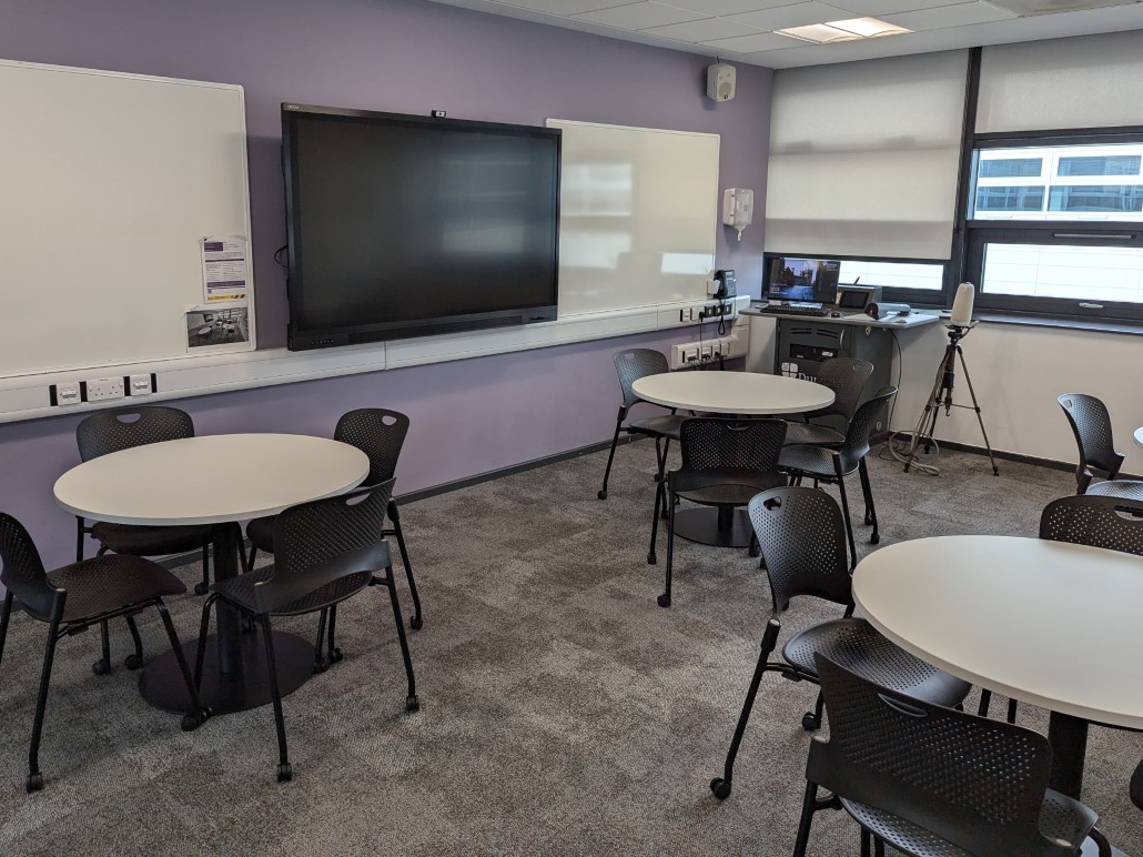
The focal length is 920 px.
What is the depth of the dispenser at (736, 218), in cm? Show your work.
Edges: (742, 188), (739, 242)
Real span ≈ 40.6 cm
Apparent span = sqrt((742 - 739)^2 + (242 - 188)^2) = 54 px
Distance = focal length * real span / apparent span = 920 * 40.6 / 54 = 691.7 cm
